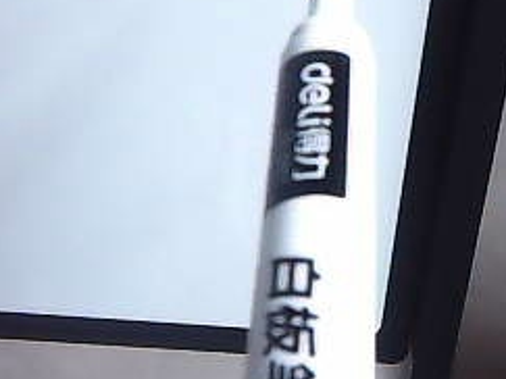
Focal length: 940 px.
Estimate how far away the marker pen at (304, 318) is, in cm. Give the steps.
Physical span: about 1.3 cm
Edge pixels: (252, 313), (374, 327)
Span in the image = sqrt((374 - 252)^2 + (327 - 313)^2) = 123 px
Distance = focal length * physical span / span in the image = 940 * 1.3 / 123 = 9.9 cm
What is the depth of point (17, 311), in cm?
46.8
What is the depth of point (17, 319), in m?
0.471
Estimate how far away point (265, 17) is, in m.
0.400
